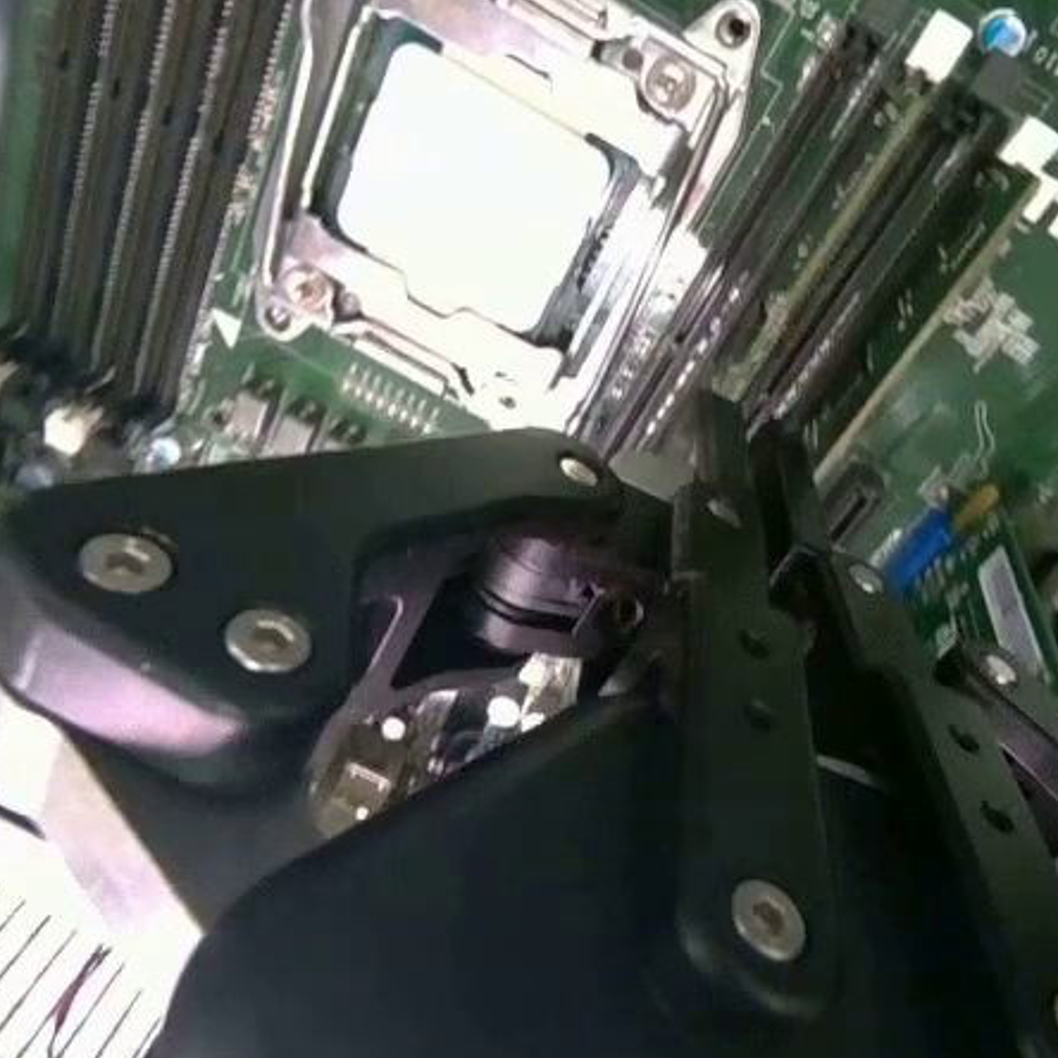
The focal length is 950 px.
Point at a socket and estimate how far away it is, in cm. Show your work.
Pixel: (484, 182)
Endpoints: (276, 133), (686, 230)
Apparent size = sqrt((686 - 276)**2 + (230 - 133)**2) = 421 px
Physical size ~ 8.0 cm
Depth = focal length * physical size / apparent size = 950 * 8.0 / 421 = 18.1 cm
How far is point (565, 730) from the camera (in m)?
0.081
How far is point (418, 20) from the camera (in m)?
0.161
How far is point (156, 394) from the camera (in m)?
0.210
